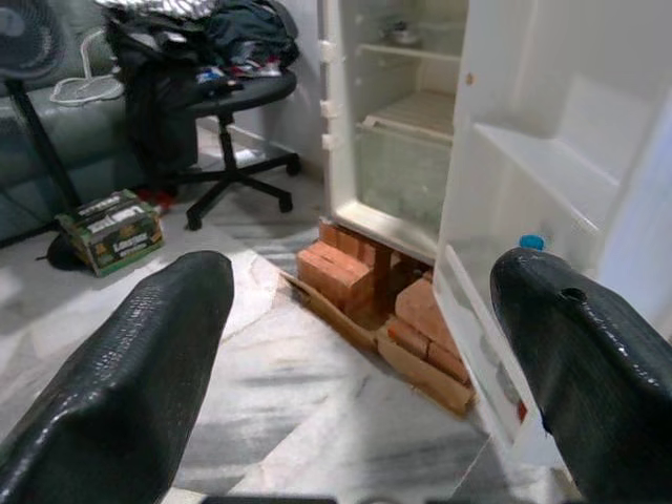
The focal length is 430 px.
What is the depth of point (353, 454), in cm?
85.5
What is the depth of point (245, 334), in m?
1.116
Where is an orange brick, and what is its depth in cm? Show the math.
Location: (414, 341)
Edge pixels: (388, 324), (428, 351)
Size in the image = √((428 - 388)² + (351 - 324)²) = 48 px
Actual size ≈ 10.7 cm
Depth = focal length · actual size / size in the image = 430 · 10.7 / 48 = 95.9 cm
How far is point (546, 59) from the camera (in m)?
0.509
